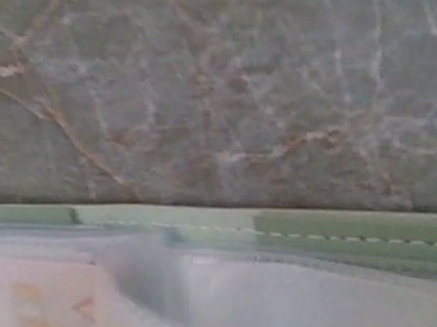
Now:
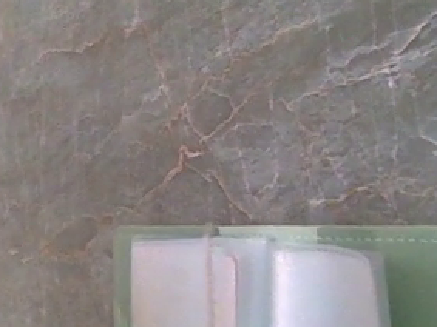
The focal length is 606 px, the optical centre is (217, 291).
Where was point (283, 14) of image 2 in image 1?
out of view
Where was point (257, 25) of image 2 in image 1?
out of view
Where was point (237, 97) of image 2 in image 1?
out of view
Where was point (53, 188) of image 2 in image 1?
out of view
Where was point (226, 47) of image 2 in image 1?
out of view
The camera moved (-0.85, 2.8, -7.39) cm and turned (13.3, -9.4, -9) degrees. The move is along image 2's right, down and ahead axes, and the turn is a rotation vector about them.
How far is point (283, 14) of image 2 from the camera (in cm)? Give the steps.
Same point in image 1: out of view, so can't triangulate
Depth ≈ 17.8 cm
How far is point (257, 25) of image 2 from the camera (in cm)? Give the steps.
Same point in image 1: out of view, so can't triangulate
Depth ≈ 18.7 cm
